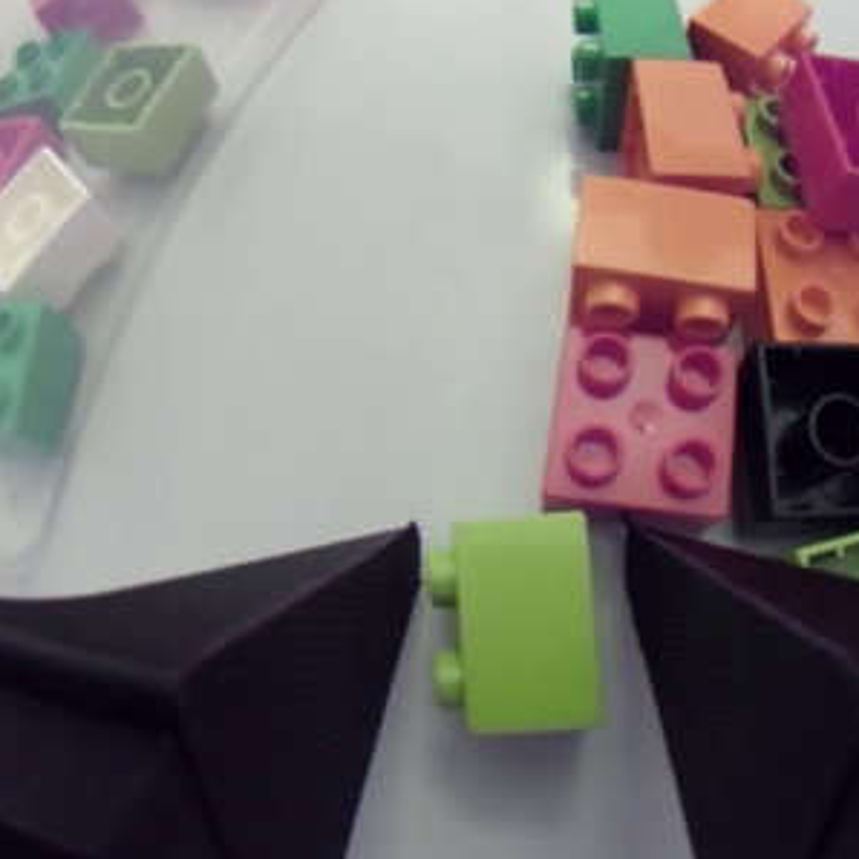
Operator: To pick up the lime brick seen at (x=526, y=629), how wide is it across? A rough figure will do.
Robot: 2 cm
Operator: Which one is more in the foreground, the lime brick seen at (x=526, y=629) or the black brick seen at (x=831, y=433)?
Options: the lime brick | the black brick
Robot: the lime brick
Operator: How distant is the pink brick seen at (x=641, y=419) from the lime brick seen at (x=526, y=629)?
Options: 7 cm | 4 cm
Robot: 4 cm
